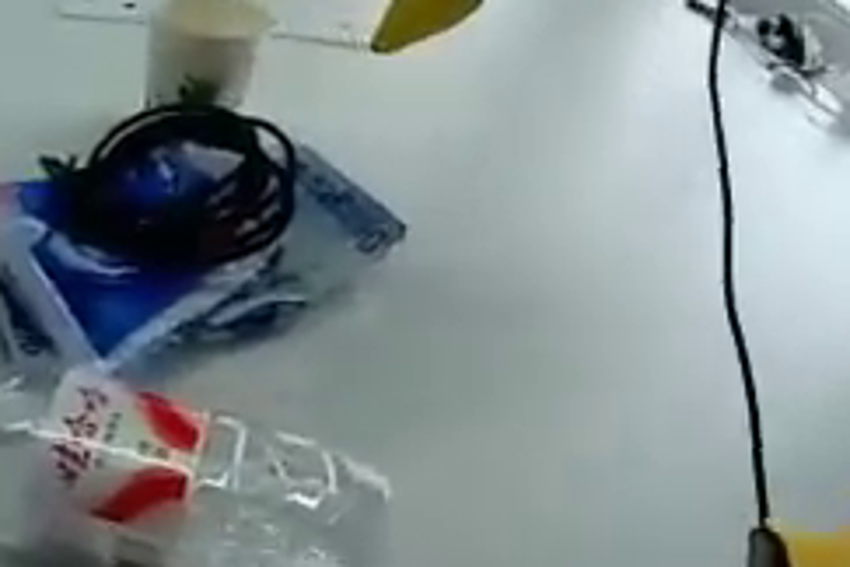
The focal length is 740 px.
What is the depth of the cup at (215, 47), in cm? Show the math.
Actual span ≈ 5.9 cm
Endpoints: (152, 44), (257, 49)
Span in pixels = √((257 - 152)² + (49 - 44)²) = 105 px
Depth = focal length × actual span / span in pixels = 740 × 5.9 / 105 = 41.6 cm
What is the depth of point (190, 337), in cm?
30.7
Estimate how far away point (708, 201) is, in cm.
63.1
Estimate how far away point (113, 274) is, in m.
0.294
